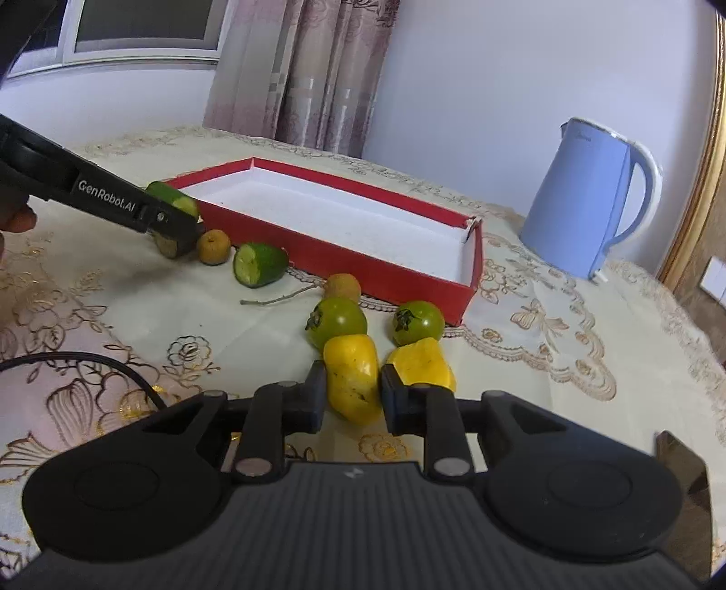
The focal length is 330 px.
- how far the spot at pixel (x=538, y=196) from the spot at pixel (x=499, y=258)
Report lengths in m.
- 0.172m
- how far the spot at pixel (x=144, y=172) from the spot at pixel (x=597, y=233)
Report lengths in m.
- 0.686m
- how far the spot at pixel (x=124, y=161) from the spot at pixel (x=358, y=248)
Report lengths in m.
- 0.458m
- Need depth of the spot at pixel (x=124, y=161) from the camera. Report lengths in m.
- 0.460m
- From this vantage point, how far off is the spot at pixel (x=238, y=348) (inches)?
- 7.4in
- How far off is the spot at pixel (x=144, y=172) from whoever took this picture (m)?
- 0.427m
